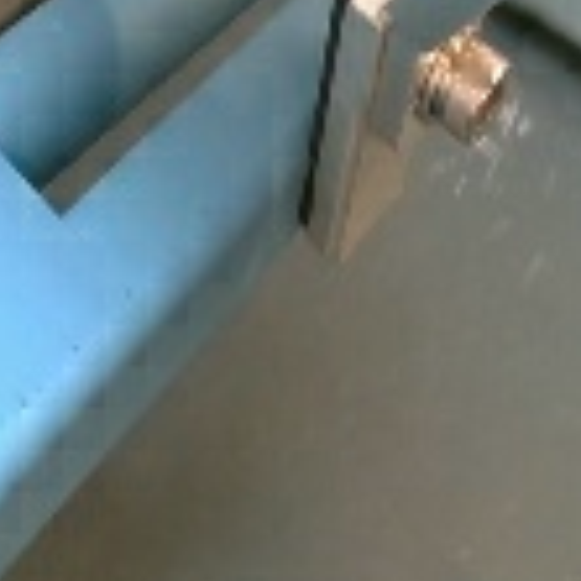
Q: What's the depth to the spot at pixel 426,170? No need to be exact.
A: Maybe 26 cm.
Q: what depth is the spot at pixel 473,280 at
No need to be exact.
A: 24 cm from the camera.
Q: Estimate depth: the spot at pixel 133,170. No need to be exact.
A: The depth is 13 cm.
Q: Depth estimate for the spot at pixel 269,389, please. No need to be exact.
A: I'd say 22 cm.
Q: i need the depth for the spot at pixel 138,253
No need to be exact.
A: Close to 12 cm.
